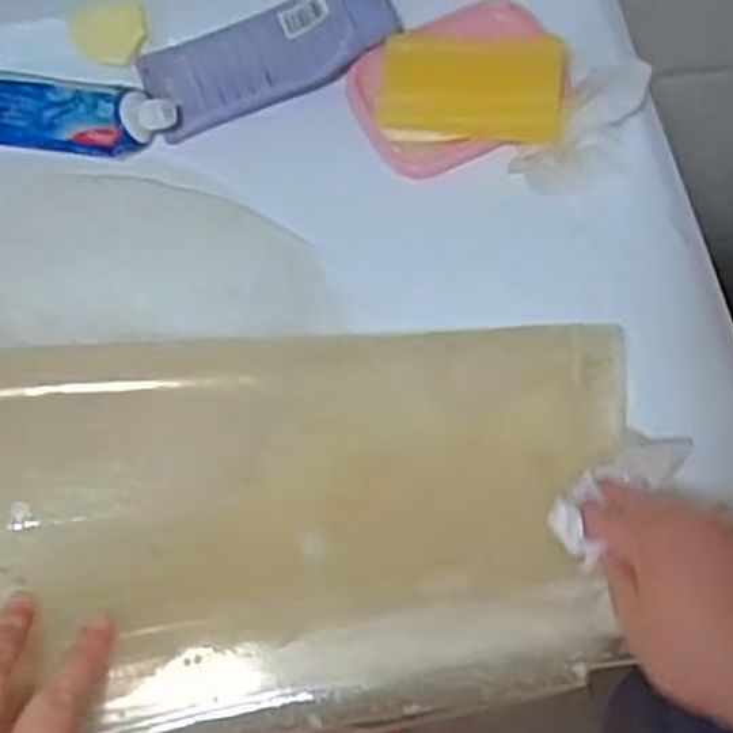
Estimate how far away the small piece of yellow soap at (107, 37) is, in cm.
64.7
